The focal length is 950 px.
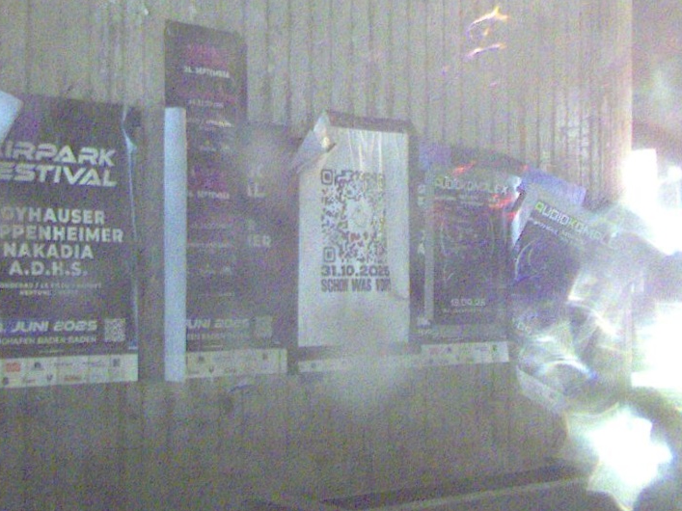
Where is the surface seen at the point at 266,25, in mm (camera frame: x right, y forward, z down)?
(-268, 3335, -769)

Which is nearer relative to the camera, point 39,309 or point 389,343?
point 39,309

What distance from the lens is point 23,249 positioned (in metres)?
2.69

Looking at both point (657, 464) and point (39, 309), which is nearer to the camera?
point (39, 309)

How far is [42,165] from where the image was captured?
108 inches

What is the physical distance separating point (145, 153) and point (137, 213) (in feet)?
0.61

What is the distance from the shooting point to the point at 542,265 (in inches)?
162

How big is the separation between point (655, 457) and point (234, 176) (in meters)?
5.38

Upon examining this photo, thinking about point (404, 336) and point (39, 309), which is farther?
point (404, 336)

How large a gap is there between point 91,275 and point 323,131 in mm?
1089

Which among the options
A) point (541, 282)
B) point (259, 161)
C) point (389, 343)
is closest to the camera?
point (259, 161)

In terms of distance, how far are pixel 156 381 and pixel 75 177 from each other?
2.19 feet

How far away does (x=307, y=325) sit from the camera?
341cm

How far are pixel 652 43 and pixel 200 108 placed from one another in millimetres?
2389

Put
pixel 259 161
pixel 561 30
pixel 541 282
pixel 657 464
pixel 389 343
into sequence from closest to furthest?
1. pixel 259 161
2. pixel 389 343
3. pixel 541 282
4. pixel 561 30
5. pixel 657 464

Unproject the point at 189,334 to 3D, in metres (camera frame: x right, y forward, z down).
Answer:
(-0.50, 3.08, 0.25)

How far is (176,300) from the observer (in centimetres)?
297

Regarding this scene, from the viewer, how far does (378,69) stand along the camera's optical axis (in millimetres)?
3693

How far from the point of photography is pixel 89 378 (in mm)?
2834

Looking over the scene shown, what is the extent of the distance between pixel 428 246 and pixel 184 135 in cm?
125

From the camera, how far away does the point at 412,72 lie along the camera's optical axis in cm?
381

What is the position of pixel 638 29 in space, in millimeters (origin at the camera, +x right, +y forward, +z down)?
(1302, 4631, -977)

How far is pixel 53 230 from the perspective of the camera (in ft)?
9.03
